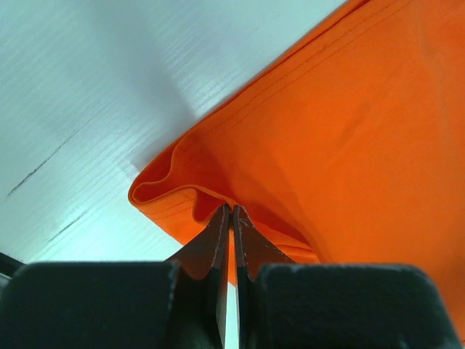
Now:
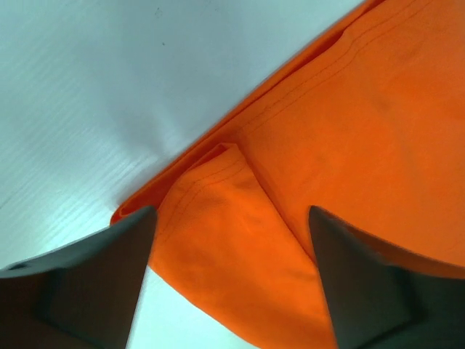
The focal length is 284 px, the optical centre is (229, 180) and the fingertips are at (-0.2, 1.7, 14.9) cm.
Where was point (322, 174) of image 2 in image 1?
[366, 120]
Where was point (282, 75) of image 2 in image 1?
[345, 13]
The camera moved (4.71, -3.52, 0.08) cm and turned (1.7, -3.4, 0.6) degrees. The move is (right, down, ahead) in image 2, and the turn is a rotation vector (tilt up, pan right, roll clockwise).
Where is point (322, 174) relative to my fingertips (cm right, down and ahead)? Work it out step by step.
Same point in image 1: (366, 120)
Lens distortion: small
With the camera's turn undone = (366, 120) rotated by (-1.7, 3.4, -0.6) degrees = (386, 125)
Shift in x = 386 - 322 = 64 px
Pixels from centre = 386 - 229 = 157 px
Depth = (focal length * move right - pixels from centre * move ahead) / shift = (284 * 4.71 - 157 * 0.08) / 64 = (1337.64 - 12.56) / 64 = 1325.08 / 64 = 20.7 cm
Right of the camera = (x - centre x) * depth / focal length = (322 - 229) * 20.7 / 284 = 6.8 cm
Down from the camera = (y - centre y) * depth / focal length = (174 - 180) * 20.7 / 284 = -0.4 cm
Offset = (right, down, depth) - fingertips = (6.8, -0.4, 20.7) - (-0.2, 1.7, 14.9) = (7.0, -2.1, 5.8) cm
Between the fingers? no
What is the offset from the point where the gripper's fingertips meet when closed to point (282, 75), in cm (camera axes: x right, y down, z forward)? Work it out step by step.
Same point in image 1: (345, 13)
Lens distortion: small
With the camera's turn undone = (345, 13) rotated by (-1.7, 3.4, -0.6) degrees = (361, 19)
Shift in x = 361 - 282 = 79 px
Pixels from centre = 361 - 229 = 132 px
Depth = (focal length * move right - pixels from centre * move ahead) / shift = (284 * 4.71 - 132 * 0.08) / 79 = (1337.64 - 10.56) / 79 = 1327.08 / 79 = 16.8 cm
Right of the camera = (x - centre x) * depth / focal length = (282 - 229) * 16.8 / 284 = 3.1 cm
Down from the camera = (y - centre y) * depth / focal length = (75 - 180) * 16.8 / 284 = -6.2 cm
Offset = (right, down, depth) - fingertips = (3.1, -6.2, 16.8) - (-0.2, 1.7, 14.9) = (3.3, -7.9, 1.9) cm
Between the fingers? no
